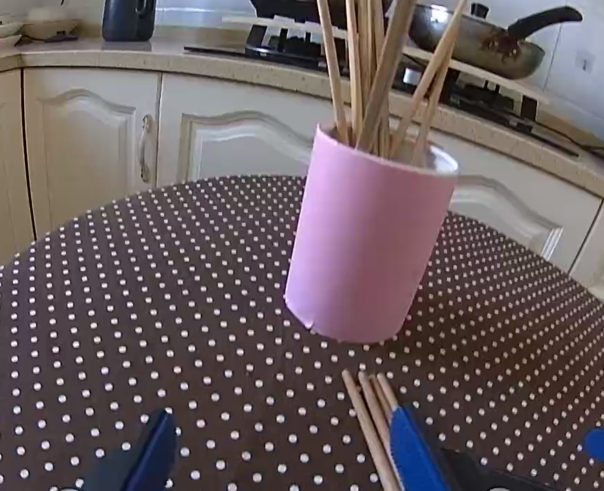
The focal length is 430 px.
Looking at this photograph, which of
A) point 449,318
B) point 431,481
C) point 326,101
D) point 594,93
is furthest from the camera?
point 594,93

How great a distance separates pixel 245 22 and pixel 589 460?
86.7cm

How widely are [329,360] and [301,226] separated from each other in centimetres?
7.7

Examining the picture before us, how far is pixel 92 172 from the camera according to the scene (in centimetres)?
87.3

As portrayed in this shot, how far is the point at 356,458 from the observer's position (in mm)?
176

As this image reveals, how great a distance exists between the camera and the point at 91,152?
850 millimetres

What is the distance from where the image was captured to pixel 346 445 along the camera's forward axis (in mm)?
181

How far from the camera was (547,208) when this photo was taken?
63.8 cm

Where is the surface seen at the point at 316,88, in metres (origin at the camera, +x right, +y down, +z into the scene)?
(0.025, -0.258, 0.665)

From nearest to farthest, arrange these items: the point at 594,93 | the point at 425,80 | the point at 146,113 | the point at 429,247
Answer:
the point at 429,247, the point at 425,80, the point at 146,113, the point at 594,93

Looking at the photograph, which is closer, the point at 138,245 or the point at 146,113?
the point at 138,245

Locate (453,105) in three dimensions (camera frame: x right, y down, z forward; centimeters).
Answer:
(27.2, -26.0, 70.9)

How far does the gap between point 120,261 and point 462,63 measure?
2.495 feet

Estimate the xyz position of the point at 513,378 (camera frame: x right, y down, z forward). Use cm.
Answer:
(14.0, 8.3, 24.5)

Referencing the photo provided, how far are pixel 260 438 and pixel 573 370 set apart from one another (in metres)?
0.242

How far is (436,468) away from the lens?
0.082 meters

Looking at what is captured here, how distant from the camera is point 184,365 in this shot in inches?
8.09

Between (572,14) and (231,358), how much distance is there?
0.652 meters

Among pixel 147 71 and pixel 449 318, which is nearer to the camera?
pixel 449 318

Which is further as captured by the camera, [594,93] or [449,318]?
[594,93]

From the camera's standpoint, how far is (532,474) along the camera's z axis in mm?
179

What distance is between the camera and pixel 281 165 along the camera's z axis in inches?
29.53

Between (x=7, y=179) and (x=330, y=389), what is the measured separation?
3.288ft
